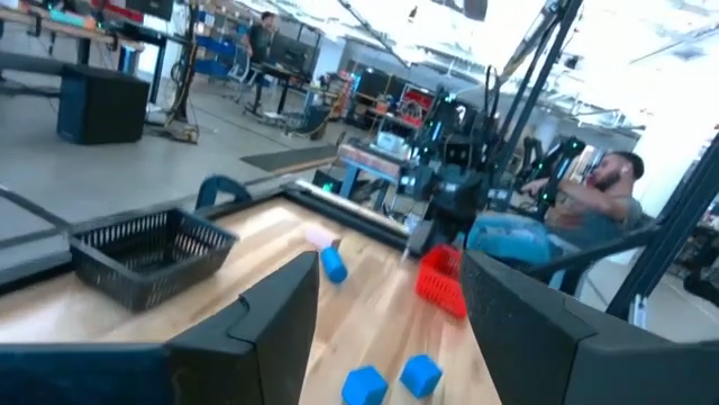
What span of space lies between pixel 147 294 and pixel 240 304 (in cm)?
34.5

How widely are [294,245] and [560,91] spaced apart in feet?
13.768

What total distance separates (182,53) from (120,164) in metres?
1.879

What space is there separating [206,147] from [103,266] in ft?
13.558

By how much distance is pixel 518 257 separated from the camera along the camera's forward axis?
0.713m

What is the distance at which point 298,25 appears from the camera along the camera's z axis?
464.0cm

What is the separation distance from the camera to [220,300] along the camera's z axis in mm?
437

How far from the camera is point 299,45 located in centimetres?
469.4

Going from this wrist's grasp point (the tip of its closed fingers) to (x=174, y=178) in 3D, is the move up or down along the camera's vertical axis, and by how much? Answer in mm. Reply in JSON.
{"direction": "up", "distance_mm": 252}

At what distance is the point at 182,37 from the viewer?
4.087m

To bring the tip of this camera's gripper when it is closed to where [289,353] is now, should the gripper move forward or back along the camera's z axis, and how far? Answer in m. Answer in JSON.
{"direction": "back", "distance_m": 0.034}

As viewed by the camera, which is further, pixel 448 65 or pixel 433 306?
pixel 448 65

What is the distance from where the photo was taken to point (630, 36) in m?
3.535

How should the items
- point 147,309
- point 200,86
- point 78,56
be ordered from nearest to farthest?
point 147,309 → point 78,56 → point 200,86

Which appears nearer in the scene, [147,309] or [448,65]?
[147,309]

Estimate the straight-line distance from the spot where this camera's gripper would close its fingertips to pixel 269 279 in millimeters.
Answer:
41

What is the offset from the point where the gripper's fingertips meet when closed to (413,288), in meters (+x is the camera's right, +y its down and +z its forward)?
(0.081, 0.125, 0.528)

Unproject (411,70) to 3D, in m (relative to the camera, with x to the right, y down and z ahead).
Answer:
(0.607, -1.658, 4.443)

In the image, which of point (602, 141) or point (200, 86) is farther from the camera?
point (200, 86)

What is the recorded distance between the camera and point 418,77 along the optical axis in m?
4.436

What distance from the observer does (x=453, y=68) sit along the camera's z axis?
420.1 cm

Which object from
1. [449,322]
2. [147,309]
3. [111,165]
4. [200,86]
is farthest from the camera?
[200,86]

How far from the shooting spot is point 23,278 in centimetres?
35.4

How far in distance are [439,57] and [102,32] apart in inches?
131.83

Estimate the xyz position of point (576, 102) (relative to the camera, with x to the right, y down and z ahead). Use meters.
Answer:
(2.289, -1.097, 3.846)

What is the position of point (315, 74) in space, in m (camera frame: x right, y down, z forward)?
(-0.627, -1.749, 4.849)

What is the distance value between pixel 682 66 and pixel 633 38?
520 millimetres
